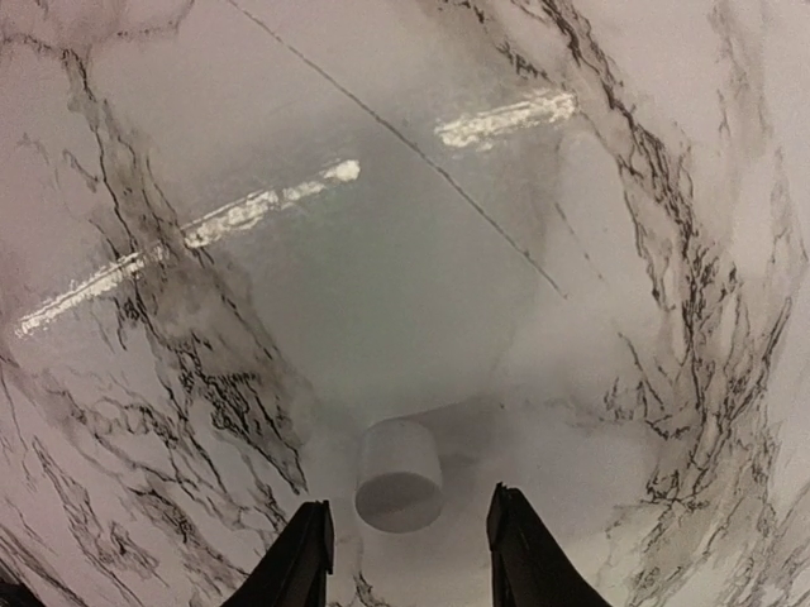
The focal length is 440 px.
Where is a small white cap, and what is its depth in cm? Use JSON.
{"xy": [399, 471], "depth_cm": 8.7}
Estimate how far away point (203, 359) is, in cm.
10.1
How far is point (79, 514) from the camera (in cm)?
12.2
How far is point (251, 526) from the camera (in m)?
0.118
